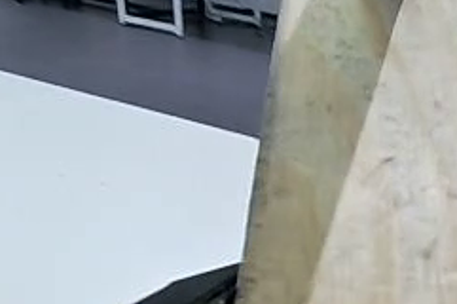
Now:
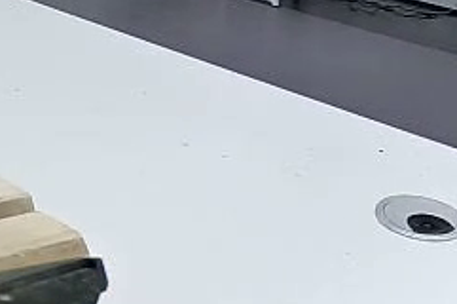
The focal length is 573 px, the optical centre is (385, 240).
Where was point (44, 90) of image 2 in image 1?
out of view
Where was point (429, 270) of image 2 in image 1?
hidden
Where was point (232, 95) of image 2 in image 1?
[116, 127]
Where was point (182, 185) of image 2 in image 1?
[60, 220]
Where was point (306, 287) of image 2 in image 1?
hidden
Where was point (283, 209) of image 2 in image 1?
[167, 235]
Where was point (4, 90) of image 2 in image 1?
out of view
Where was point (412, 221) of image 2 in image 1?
hidden
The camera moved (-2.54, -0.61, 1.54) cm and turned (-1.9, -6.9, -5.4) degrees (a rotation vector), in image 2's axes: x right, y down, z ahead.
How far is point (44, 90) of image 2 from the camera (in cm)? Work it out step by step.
Same point in image 1: out of view, so can't triangulate
Depth ~ 42.8 cm
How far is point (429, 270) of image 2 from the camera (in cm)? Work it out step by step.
Same point in image 1: hidden, so can't triangulate
Depth ~ 29.6 cm
